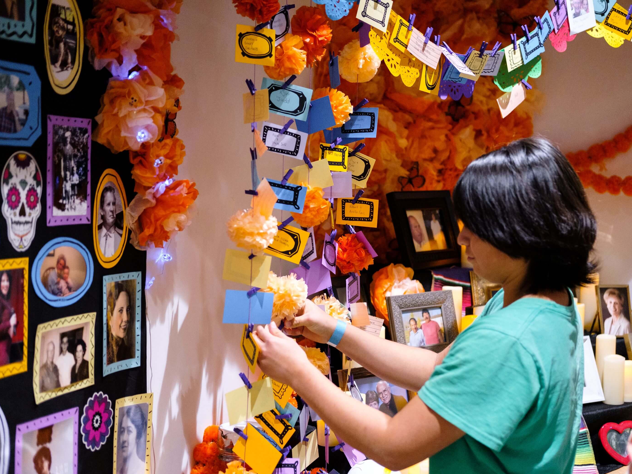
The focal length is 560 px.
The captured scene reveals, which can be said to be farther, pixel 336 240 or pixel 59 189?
pixel 336 240

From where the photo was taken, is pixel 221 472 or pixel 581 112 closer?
pixel 221 472

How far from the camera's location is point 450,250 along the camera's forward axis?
6.91 ft

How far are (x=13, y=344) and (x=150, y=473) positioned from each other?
500 mm

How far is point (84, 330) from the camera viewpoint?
42.6 inches

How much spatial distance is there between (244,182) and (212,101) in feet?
0.80

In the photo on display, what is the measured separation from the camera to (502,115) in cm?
178

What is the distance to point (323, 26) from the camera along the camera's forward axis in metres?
1.36

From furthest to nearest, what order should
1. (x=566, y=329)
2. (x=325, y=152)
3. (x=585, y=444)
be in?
(x=585, y=444) → (x=325, y=152) → (x=566, y=329)

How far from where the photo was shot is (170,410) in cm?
136

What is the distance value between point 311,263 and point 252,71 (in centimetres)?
55

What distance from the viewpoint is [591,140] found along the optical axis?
249cm

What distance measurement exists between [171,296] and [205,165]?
334 mm

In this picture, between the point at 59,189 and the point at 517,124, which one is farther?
the point at 517,124

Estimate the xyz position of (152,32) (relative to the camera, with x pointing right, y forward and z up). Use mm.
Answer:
(-305, 1060, 382)

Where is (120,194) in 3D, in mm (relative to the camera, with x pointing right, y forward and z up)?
(-394, 1142, 85)

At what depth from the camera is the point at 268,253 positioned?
4.26ft

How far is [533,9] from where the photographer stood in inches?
89.6

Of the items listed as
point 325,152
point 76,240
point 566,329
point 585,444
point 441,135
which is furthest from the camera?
point 441,135

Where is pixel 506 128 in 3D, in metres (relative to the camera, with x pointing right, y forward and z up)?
(0.80, 2.36, 0.46)

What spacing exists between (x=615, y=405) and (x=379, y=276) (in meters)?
1.00

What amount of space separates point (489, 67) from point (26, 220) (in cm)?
127

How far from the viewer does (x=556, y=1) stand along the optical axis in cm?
162
